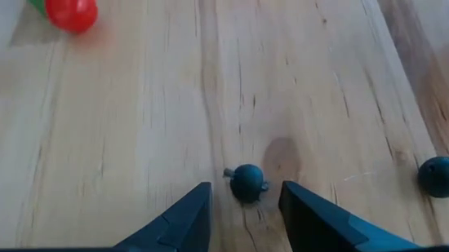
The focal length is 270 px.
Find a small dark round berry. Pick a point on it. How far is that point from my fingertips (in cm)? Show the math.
Where the fingertips would meet: pixel (253, 193), depth ≈ 10.9 cm
Small dark round berry: pixel (442, 172), depth ≈ 10.0 cm
Forward = object depth - fingertip depth = 10.0 - 10.9 = -0.9 cm
Right of the fingertips ≈ 7.1 cm
Down from the fingertips ≈ -0.9 cm
Straight-line distance = √(forward² + right² + down²) = √((-0.9)² + 7.1² + (-0.9)²) = 7.2 cm
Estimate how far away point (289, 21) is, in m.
0.140
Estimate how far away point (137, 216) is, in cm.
11.2
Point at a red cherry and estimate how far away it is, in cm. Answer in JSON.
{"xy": [72, 13], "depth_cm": 13.7}
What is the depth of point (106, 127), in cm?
12.7
